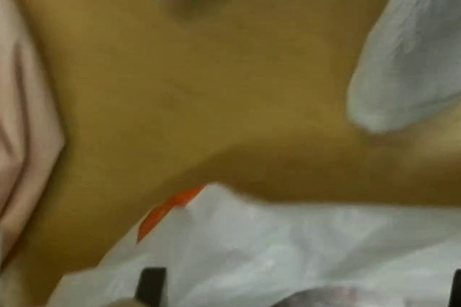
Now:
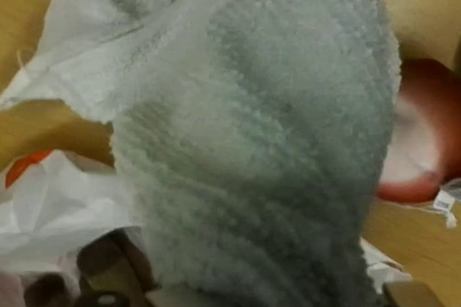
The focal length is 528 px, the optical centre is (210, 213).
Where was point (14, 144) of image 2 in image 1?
[154, 187]
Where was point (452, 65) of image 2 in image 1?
out of view
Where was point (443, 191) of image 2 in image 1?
out of view
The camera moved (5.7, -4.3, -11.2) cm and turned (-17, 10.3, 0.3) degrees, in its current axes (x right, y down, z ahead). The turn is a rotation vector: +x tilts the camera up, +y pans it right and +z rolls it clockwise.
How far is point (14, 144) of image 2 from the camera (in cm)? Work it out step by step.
In image 1: (154, 187)
Lens distortion: small
With the camera's turn undone = (154, 187) rotated by (17, -10.3, -0.3) degrees = (47, 19)
Parallax in y = 19 − 144 = -125 px
Pixels from centre = 19 − 213 = -194 px
Depth = (focal length × move down − pixels from centre × move ahead) ÷ parallax = (528 × (-4.3) − (-194) × (-11.2)) ÷ (-125) = (-2270.4 − 2172.8) ÷ (-125) = -4443.2 ÷ (-125) = 35.5 cm
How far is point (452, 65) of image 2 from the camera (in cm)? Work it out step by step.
In image 1: out of view, so can't triangulate
Depth ≈ 31.4 cm
